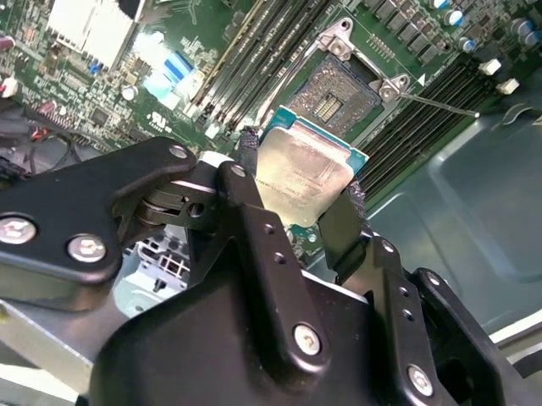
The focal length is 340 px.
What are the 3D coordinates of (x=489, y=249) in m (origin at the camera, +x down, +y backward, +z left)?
(0.027, -0.183, -0.121)

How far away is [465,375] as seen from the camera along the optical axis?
88 mm

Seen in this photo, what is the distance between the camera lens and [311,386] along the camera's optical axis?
0.195ft

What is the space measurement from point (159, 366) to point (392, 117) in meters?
0.238

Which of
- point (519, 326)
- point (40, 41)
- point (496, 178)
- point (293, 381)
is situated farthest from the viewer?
point (40, 41)

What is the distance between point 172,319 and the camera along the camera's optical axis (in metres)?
0.060

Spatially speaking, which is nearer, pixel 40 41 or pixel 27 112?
pixel 40 41

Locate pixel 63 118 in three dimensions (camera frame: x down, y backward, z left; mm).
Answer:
(-64, -259, 160)

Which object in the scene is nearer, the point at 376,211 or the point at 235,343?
the point at 235,343

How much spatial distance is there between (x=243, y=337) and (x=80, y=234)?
0.120 ft

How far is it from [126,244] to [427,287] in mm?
94

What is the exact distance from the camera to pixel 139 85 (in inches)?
9.50

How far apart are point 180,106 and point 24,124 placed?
0.412 feet

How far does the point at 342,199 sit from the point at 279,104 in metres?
0.120

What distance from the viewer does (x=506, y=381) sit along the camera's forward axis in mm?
81

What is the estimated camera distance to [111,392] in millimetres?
48

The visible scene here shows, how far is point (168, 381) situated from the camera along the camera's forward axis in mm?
51

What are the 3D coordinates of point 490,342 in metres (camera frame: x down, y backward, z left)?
(0.040, -0.095, -0.063)

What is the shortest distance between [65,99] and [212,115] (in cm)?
11.3

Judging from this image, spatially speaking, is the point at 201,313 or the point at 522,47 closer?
the point at 201,313

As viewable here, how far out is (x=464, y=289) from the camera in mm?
183

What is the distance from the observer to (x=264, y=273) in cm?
7.2

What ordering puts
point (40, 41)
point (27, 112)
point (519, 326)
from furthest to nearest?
point (27, 112) → point (40, 41) → point (519, 326)
